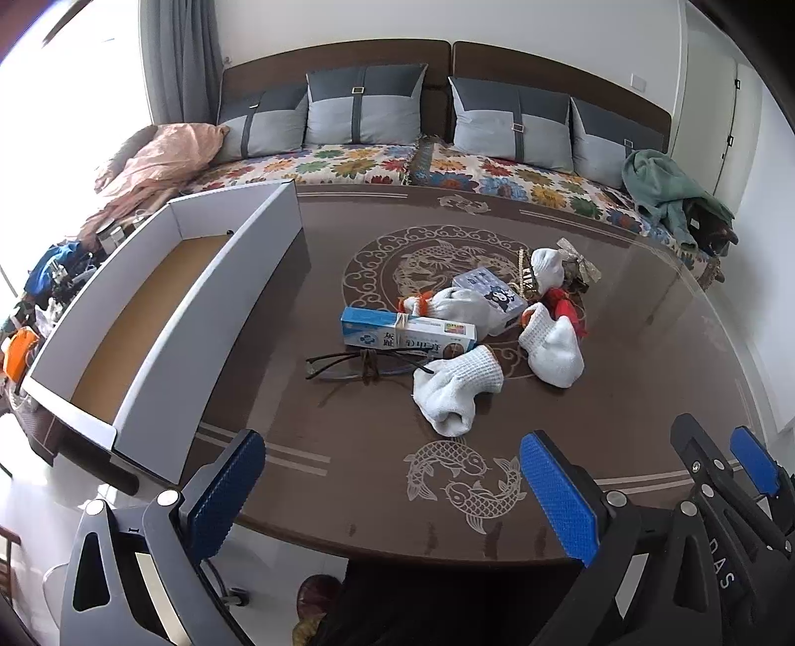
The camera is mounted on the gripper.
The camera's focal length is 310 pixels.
Query: Measure the width of the blue-and-white toothpaste box at pixel 365,328 from the image.
Result: Around 0.033 m.
Query: What length does the blue-and-white toothpaste box at pixel 365,328 have?
Result: Around 0.142 m.
Query: Length of the straight line joining the blue-and-white toothpaste box at pixel 365,328 and the large white-walled box at pixel 130,362?
Result: Around 0.360 m.
Query: How far is the large white-walled box at pixel 130,362 from where the picture was taken?
Result: Around 0.333 m.
